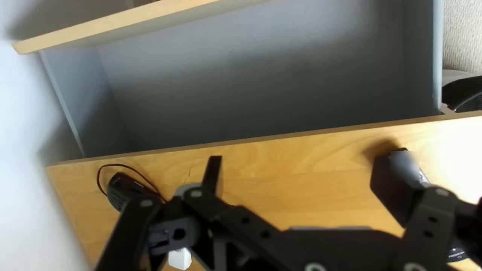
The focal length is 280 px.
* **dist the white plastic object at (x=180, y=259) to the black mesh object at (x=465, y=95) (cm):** 71.2
